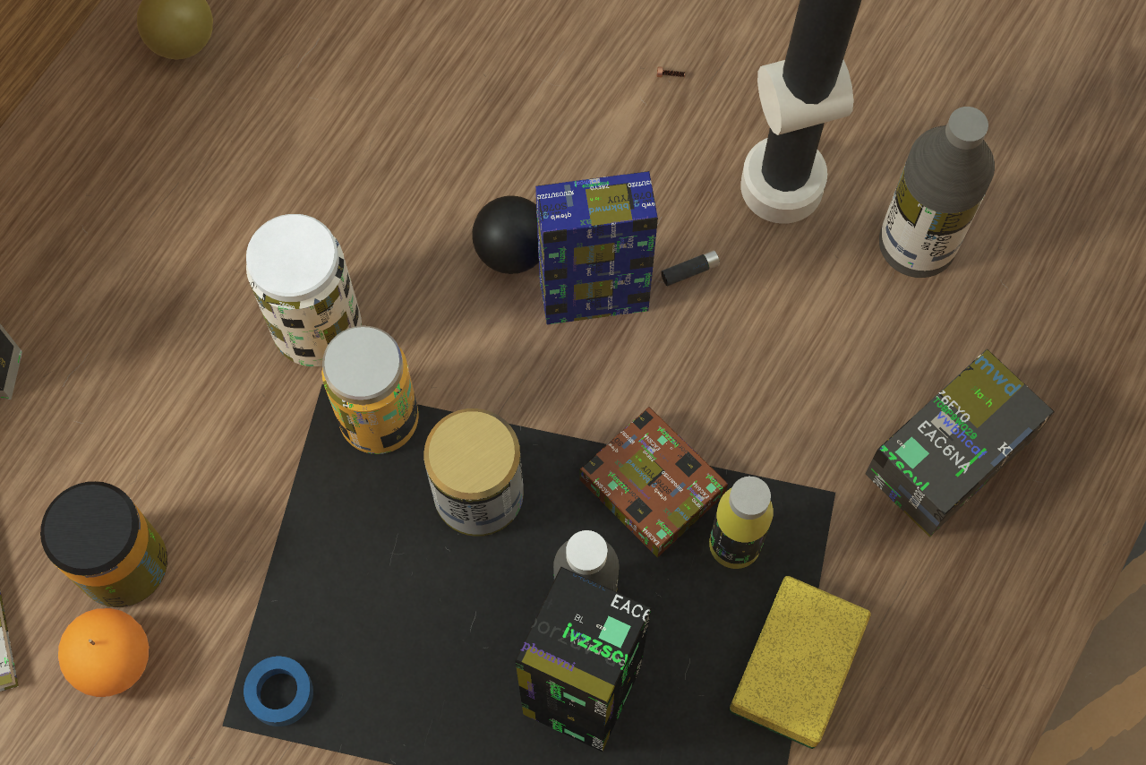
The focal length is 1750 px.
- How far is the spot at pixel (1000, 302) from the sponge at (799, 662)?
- 37 cm
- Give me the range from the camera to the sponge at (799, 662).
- 136 cm
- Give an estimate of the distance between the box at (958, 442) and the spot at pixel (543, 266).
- 36 cm
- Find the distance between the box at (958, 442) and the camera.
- 140 cm
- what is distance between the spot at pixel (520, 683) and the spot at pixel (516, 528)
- 20 cm
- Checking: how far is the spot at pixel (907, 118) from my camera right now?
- 157 cm
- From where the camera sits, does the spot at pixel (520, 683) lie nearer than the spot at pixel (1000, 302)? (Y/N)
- Y
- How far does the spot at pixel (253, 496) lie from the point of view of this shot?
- 145 cm
